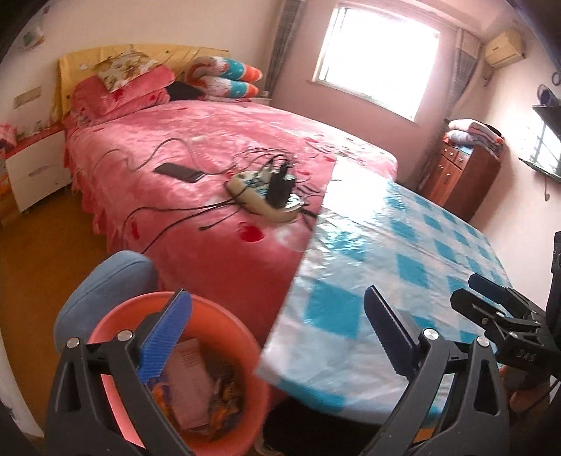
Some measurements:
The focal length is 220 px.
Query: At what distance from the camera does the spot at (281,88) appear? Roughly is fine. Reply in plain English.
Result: The depth of the spot at (281,88) is 100 inches.
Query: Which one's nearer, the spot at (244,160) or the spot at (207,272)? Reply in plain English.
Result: Of the spot at (244,160) and the spot at (207,272), the shallower in depth is the spot at (207,272).
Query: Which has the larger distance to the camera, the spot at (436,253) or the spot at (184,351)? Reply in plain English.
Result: Given the spot at (436,253) and the spot at (184,351), the farther one from the lens is the spot at (436,253).
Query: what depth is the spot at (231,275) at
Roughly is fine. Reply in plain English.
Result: The spot at (231,275) is at a depth of 13 inches.
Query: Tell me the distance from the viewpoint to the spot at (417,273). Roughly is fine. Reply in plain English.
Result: The distance from the camera to the spot at (417,273) is 10 inches.
